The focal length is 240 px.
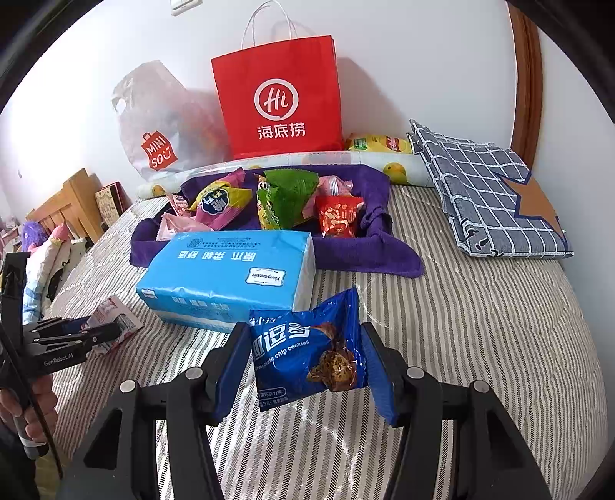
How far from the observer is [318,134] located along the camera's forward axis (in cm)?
38.4

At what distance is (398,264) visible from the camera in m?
0.233

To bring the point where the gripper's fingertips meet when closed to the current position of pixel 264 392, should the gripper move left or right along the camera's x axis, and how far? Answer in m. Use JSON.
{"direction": "left", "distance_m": 0.020}

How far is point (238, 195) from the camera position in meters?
0.305

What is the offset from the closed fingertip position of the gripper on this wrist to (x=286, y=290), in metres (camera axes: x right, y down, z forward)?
(-0.013, -0.021, 0.031)

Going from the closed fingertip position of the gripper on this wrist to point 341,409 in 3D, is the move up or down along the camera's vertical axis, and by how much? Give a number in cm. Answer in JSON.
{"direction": "down", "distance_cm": 6.6}

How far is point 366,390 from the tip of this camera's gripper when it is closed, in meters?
0.076

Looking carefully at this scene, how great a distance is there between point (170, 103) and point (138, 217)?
254 mm

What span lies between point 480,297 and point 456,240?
9.3cm

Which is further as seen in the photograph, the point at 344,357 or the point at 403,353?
the point at 403,353

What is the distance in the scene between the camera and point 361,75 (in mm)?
369

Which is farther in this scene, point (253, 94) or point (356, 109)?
point (356, 109)

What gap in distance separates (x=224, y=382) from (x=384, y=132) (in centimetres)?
55.6

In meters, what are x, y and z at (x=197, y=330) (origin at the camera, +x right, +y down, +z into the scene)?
(-0.105, 0.061, 0.210)

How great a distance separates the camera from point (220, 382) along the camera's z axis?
0.230ft

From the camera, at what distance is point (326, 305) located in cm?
11.7

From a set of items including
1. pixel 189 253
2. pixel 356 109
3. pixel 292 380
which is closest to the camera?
pixel 292 380

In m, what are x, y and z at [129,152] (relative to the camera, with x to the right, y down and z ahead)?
(-0.436, -0.289, 0.418)

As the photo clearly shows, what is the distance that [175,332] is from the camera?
0.209 metres

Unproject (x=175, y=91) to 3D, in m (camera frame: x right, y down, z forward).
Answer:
(-0.266, -0.365, 0.333)

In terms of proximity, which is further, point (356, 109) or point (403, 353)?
point (356, 109)

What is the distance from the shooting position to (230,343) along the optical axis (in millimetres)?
92

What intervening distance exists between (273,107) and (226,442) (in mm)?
479

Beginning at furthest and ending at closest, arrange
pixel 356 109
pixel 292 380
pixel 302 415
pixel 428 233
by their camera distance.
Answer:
pixel 356 109 → pixel 428 233 → pixel 302 415 → pixel 292 380

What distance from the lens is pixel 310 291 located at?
0.717 feet

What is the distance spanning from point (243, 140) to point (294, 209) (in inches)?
11.03

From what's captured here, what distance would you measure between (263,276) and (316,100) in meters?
0.345
